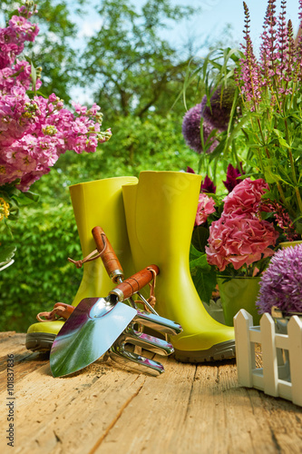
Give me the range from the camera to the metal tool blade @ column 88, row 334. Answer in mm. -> 945 millimeters.
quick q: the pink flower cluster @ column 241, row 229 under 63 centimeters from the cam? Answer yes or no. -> No.
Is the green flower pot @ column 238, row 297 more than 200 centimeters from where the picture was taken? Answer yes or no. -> No.
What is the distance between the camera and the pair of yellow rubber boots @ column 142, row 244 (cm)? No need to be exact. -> 111 centimeters.
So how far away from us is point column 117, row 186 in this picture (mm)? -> 1178 millimeters.
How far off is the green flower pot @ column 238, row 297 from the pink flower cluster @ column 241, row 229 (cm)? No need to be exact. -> 13 centimeters.
